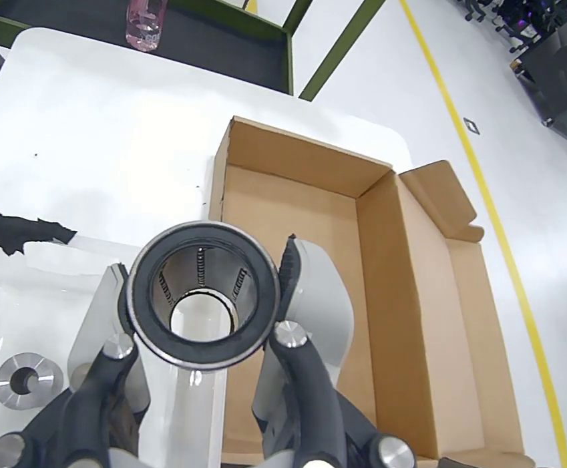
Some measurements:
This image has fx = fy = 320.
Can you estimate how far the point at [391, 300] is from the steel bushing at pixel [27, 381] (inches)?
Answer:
~14.1 in
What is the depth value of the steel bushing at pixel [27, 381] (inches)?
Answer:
~7.3 in
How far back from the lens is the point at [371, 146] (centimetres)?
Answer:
~55.2 cm
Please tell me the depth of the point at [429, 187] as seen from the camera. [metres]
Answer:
~0.468 m
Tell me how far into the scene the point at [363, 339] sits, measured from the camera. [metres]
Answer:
~0.381 m
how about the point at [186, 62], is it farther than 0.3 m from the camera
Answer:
Yes
